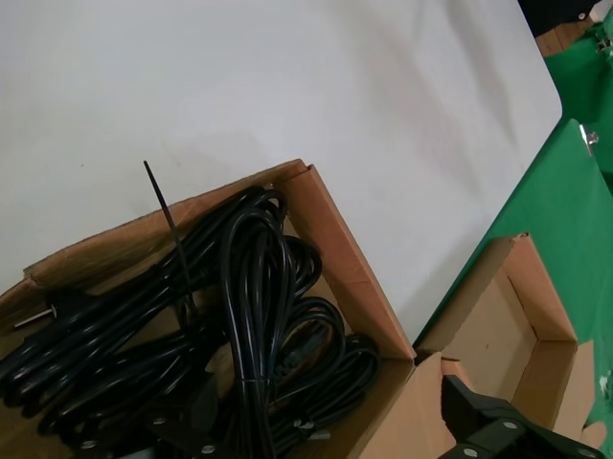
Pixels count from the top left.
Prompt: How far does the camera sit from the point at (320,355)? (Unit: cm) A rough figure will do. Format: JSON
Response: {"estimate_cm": 30}

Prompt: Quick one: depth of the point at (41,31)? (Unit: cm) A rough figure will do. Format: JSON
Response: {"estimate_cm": 23}

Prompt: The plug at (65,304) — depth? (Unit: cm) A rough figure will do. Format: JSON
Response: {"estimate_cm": 19}

